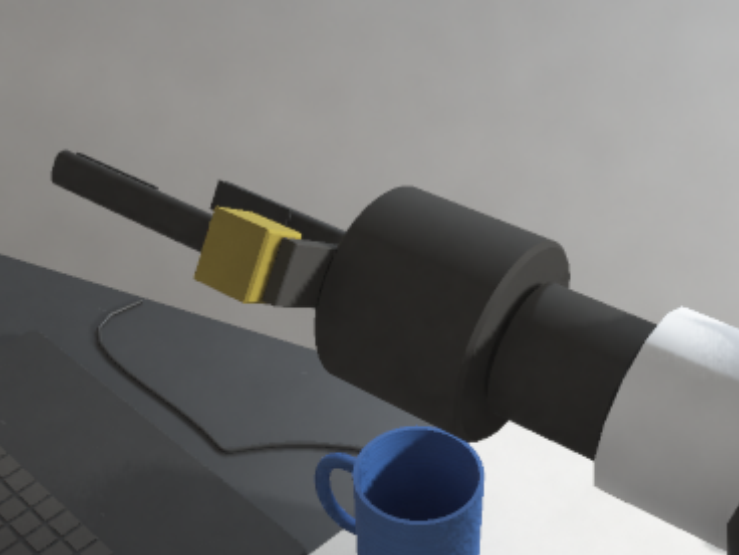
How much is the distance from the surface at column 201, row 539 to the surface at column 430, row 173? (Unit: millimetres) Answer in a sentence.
It's about 527mm.
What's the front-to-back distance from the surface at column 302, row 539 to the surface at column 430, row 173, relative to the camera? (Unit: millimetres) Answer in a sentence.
It's 397mm deeper.
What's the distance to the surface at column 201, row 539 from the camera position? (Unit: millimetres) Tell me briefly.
About 723mm.
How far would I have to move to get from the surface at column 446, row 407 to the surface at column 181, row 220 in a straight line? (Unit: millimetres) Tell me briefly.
Somewhere around 107mm.
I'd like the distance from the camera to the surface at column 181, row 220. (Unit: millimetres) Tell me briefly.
Looks like 363mm.
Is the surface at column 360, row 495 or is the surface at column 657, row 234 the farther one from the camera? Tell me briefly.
Looks like the surface at column 657, row 234.
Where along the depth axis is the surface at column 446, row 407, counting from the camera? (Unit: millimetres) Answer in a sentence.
It's 337mm away.
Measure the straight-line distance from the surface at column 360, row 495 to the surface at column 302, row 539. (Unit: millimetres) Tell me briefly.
Estimated: 123mm.
